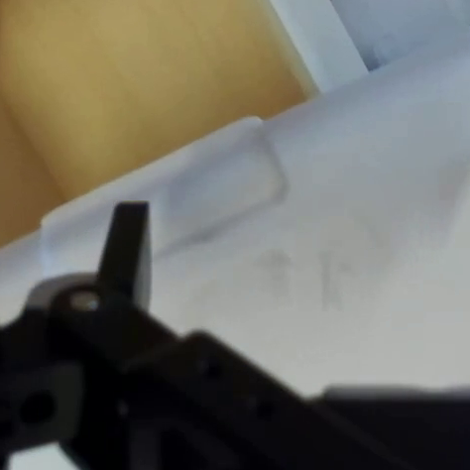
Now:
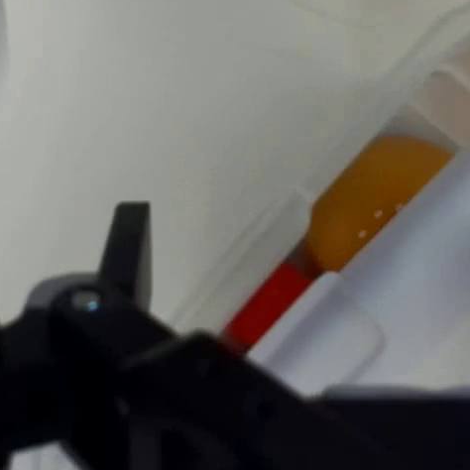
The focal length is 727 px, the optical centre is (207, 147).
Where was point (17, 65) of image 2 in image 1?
out of view
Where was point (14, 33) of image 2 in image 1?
out of view
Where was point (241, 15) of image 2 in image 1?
out of view
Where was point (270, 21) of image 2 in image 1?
out of view
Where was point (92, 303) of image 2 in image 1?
on the gripper
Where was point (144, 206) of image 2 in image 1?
on the gripper
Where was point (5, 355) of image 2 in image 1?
on the gripper
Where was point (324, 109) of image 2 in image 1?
out of view
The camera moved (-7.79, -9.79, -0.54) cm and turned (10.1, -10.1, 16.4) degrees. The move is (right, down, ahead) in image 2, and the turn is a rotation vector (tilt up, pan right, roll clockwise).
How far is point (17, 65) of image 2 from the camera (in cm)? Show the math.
Match in image 1: out of view, so can't triangulate
Depth by eye ≈ 28.5 cm
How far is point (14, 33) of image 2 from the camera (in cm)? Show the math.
Match in image 1: out of view, so can't triangulate
Depth by eye ≈ 28.3 cm
